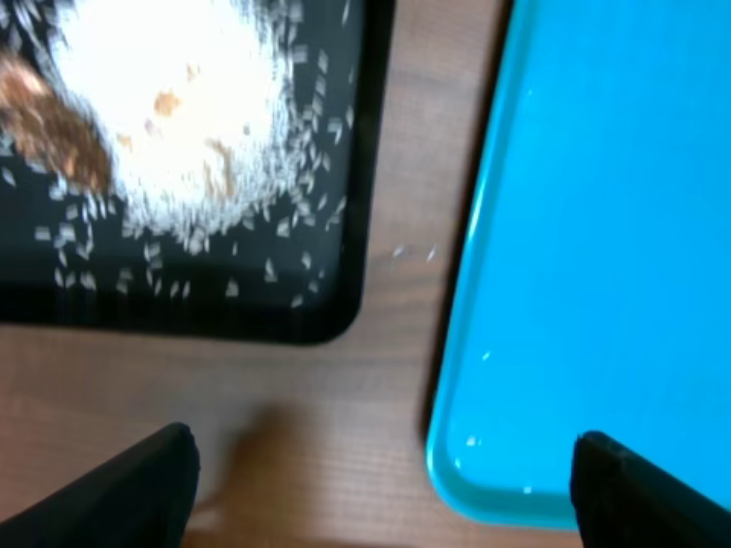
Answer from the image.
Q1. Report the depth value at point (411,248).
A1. About 0.270 meters.

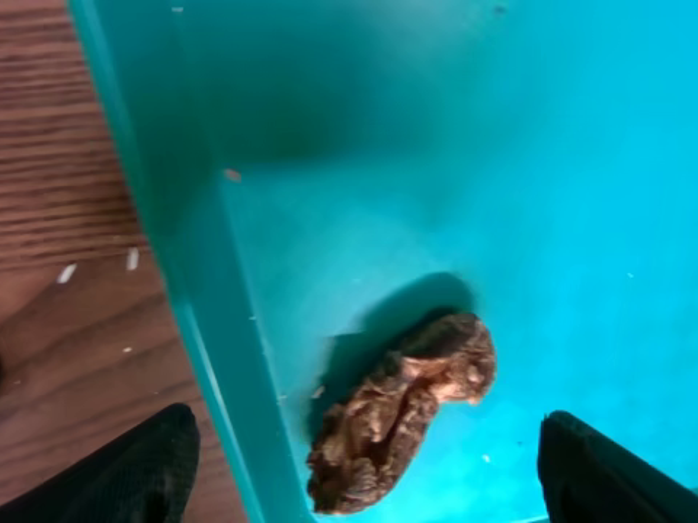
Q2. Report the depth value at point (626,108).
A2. About 0.120 meters.

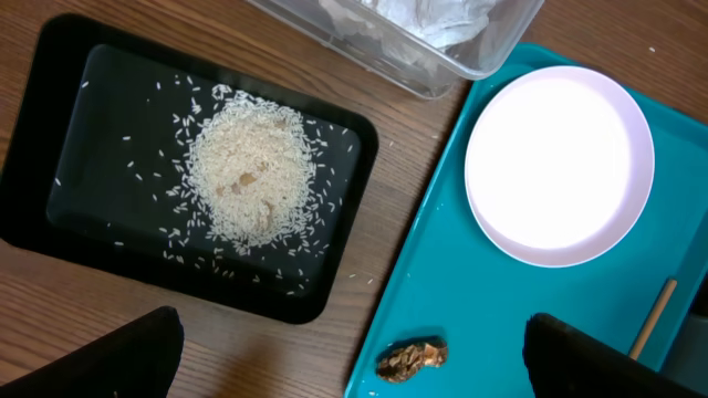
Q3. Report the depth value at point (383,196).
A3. About 0.342 meters.

